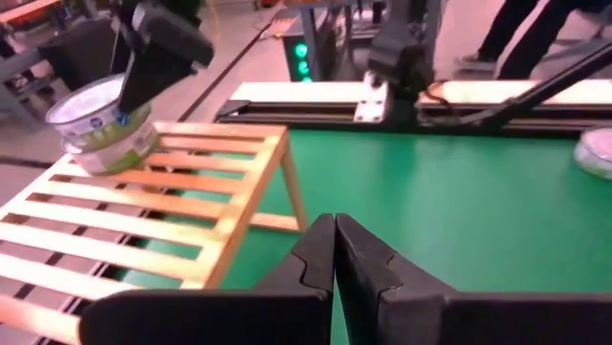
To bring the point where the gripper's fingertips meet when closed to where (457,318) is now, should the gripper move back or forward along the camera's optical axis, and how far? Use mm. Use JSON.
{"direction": "back", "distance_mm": 74}

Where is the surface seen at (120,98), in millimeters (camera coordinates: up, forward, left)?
(68, 270, 166)

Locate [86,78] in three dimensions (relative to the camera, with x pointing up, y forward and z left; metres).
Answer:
(0.866, 2.728, 1.978)

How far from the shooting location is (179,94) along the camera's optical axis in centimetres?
278.6

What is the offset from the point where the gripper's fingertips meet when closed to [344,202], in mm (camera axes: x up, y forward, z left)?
(-21, 347, -43)

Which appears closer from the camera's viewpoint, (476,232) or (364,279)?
(364,279)

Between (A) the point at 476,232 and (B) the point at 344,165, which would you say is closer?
(A) the point at 476,232

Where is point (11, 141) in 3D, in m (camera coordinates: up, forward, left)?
(0.307, 2.767, 2.678)

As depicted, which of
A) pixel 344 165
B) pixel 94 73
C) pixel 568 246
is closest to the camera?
pixel 568 246

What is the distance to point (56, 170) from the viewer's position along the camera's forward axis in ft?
1.094

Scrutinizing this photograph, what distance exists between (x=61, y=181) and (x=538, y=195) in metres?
0.576

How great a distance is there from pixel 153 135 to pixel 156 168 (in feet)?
0.127

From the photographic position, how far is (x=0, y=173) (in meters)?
2.397

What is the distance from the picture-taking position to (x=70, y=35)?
2.636m

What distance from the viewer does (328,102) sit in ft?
2.090

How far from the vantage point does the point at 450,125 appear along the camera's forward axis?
1.682ft

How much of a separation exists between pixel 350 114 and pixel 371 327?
22.20 inches

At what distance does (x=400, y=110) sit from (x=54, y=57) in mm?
3236

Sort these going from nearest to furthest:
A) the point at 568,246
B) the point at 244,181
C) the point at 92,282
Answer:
1. the point at 92,282
2. the point at 244,181
3. the point at 568,246

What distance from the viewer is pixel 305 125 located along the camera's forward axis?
23.65 inches

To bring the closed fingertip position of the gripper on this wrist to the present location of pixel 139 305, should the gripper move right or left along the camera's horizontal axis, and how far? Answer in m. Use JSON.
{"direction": "left", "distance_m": 0.028}

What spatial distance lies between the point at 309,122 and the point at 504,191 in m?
0.343

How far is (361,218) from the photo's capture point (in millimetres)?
431

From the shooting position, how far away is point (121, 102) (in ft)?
0.889

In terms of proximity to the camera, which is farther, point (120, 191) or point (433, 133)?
point (433, 133)

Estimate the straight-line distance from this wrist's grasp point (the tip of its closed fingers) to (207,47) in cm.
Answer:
19.2

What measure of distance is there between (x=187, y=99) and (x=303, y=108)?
92.12 inches
